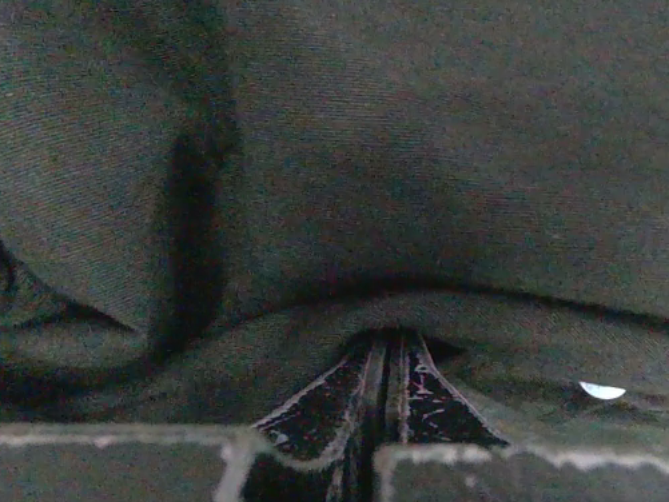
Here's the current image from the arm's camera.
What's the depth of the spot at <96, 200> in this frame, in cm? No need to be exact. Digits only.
11

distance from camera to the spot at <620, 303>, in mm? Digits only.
119

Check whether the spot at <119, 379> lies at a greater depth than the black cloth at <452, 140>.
Yep

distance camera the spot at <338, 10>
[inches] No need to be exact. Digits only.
4

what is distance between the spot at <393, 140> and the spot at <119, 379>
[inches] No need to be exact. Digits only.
3

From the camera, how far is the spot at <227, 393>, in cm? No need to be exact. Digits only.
14

